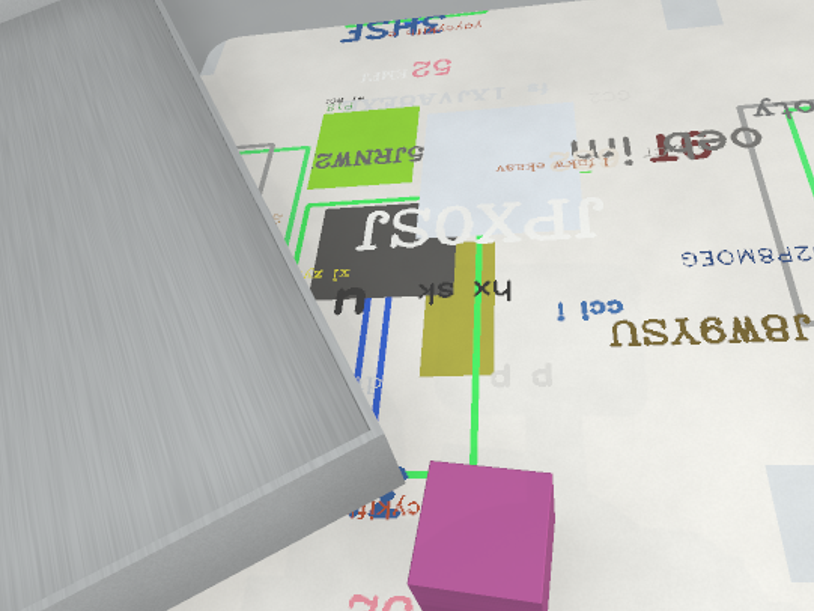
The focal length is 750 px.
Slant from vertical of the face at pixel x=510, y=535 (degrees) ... 90
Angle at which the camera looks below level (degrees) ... 52
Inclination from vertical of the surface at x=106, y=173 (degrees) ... 90
